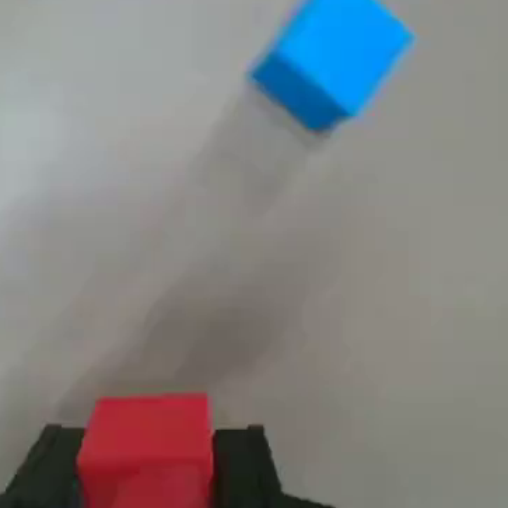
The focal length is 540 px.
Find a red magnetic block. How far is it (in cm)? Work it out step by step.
Location: (146, 482)
Edges: (83, 486), (211, 479)
Apparent size = sqrt((211 - 83)^2 + (486 - 479)^2) = 128 px
True size ≈ 2.9 cm
Depth = focal length * true size / apparent size = 540 * 2.9 / 128 = 12.2 cm
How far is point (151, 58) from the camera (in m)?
0.201
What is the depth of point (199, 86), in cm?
20.5
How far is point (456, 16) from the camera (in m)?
0.222
